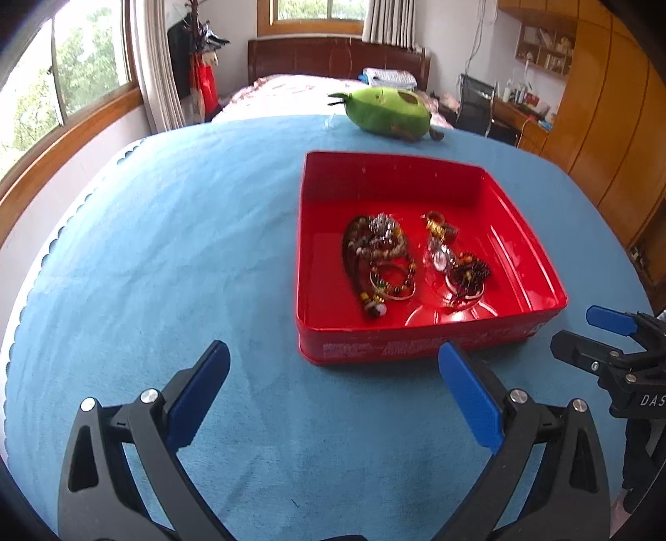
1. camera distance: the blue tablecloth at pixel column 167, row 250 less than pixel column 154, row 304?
No
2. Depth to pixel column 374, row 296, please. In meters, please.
~0.239 m
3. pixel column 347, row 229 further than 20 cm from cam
Yes
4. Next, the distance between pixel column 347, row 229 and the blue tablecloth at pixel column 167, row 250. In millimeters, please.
~224 mm
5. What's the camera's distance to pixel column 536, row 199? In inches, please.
~15.6 in
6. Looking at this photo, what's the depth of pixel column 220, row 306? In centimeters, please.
~22.6 cm
